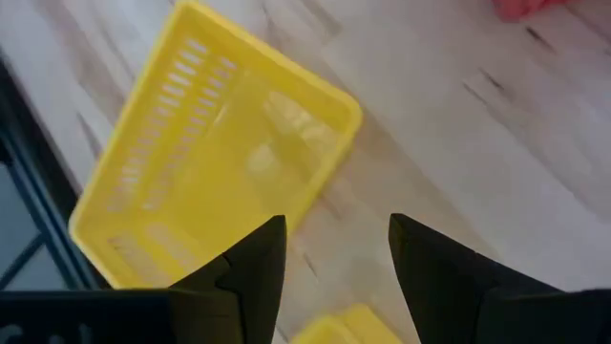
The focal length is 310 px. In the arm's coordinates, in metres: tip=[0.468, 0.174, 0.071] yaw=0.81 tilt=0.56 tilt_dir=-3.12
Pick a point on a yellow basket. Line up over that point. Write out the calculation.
Yellow basket: at (211, 192)
Spot straight below the gripper: (377, 213)
Gap right in the picture ≈ -0.109 m
Gap up in the picture ≈ 0.011 m
Picture right, in the arm's axes = (cos(yaw), sin(yaw)) = (cos(0.81), sin(0.81)) = (0.689, 0.724)
Picture up, in the arm's axes = (-sin(yaw), cos(yaw)) = (-0.724, 0.689)
Move = gap right * picture right + gap up * picture up = -0.109 * (0.689, 0.724) + 0.011 * (-0.724, 0.689) = (-0.083, -0.071) m
Target = tip + move = (0.468, 0.174) + (-0.083, -0.071) = (0.385, 0.103) m
Length of the move = sqrt((-0.083)^2 + (-0.071)^2) = 0.109 m
Lined up to begin with (within 0.02 m)? 0.109 >= 0.02, so no
